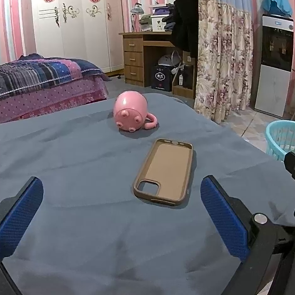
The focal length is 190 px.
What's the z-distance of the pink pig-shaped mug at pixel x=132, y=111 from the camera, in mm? It's roughly 402 mm from the lens.
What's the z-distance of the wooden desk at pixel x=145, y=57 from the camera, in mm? It's roughly 2376 mm from the lens.
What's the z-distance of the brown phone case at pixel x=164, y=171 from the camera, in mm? It's roughly 299 mm from the lens.
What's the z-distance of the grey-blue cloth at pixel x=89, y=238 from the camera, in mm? It's roughly 201 mm from the lens.
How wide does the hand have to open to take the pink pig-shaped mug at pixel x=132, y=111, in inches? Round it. About 3 in, judging by the image.
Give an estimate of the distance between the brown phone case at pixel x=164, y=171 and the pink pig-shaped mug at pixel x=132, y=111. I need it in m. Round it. The distance is about 0.15 m.
